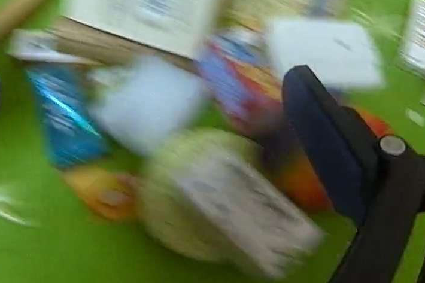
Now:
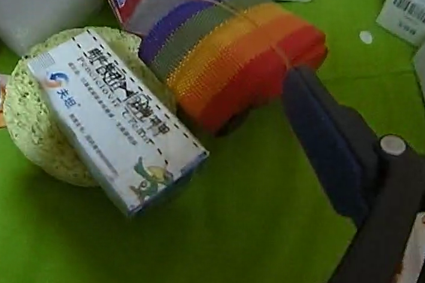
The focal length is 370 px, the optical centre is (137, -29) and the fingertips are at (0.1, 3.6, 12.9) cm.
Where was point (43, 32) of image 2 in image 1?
[164, 136]
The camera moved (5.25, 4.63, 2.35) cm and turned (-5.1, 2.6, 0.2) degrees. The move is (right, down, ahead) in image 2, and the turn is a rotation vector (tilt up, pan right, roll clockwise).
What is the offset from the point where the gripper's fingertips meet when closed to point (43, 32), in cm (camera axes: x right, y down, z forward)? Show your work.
Match in image 1: (164, 136)
Lens distortion: noticeable, but triangulation still works here
Without the rotation = (164, 136) rotated by (5.1, -2.6, -0.2) degrees = (147, 98)
Disparity in x = 147 - 43 = 104 px
Pixels from centre = 147 - 137 = 10 px
Depth = (focal length * move right - pixels from centre * move ahead) / disparity = (370 * 5.25 - 10 * 2.35) / 104 = (1942.5 - 23.5) / 104 = 1919 / 104 = 18.5 cm
Right of the camera = (x - centre x) * depth / focal length = (43 - 137) * 18.5 / 370 = -4.7 cm
Down from the camera = (y - centre y) * depth / focal length = (32 - (-29)) * 18.5 / 370 = 3.0 cm
From the fingertips = (right, down, depth) - fingertips = (-4.7, 3.0, 18.5) - (0.1, 3.6, 12.9) = (-4.8, -0.6, 5.6) cm
Between the fingers? no
